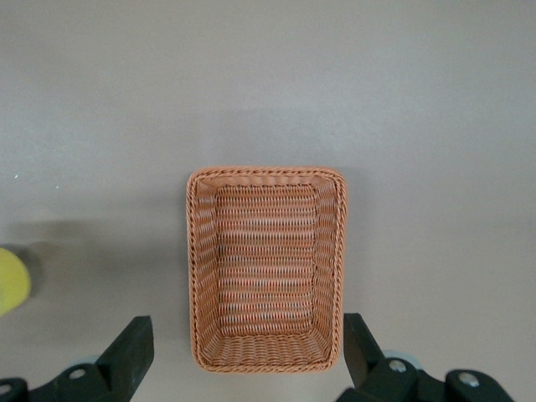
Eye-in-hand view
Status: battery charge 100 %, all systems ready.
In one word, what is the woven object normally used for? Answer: Storage
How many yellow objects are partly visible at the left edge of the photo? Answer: Only one
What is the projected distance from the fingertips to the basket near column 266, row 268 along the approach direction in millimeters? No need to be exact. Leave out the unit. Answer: 396
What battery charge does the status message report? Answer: 100 %
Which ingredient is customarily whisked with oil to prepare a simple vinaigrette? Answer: Vinegar
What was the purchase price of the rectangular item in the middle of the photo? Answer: The price cannot be determined from the photo.
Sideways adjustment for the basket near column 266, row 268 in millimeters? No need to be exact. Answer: right 9
